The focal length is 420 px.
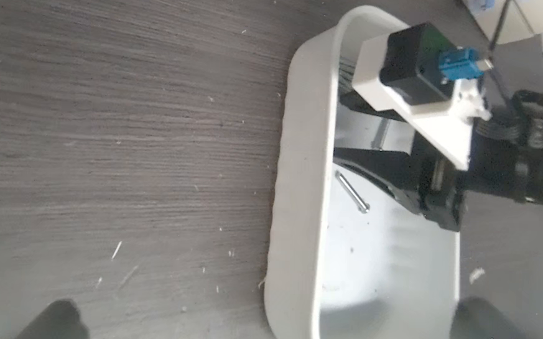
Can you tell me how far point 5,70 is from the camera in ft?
0.671

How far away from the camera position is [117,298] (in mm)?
245

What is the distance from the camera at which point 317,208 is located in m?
0.263

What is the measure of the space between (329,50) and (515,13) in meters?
0.354

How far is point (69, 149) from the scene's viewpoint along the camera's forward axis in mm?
226

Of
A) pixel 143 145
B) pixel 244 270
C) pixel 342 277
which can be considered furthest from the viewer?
pixel 342 277

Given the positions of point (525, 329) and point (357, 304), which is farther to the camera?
point (525, 329)

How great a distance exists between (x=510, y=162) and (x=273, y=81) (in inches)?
6.44

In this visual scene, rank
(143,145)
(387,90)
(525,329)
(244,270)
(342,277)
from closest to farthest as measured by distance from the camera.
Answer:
(387,90) < (143,145) < (244,270) < (342,277) < (525,329)

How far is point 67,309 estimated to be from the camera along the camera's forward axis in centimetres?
22.8

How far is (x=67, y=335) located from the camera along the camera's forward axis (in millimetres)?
100

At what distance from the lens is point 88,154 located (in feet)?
0.760

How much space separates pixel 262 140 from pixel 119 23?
0.126 meters

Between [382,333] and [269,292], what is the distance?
0.120 meters

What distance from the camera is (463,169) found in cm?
25.4

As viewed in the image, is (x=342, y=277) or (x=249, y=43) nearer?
(x=249, y=43)

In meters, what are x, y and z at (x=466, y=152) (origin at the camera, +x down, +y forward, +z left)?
(-0.011, 0.244, -0.110)

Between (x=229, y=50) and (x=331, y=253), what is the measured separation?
17.1cm

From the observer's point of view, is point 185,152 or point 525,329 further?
point 525,329

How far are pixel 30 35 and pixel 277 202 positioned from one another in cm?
18.8

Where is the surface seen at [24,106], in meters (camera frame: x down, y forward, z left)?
(-0.032, 0.211, 0.130)

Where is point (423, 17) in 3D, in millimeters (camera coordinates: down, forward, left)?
(-161, 455, -170)

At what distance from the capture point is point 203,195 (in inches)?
10.96
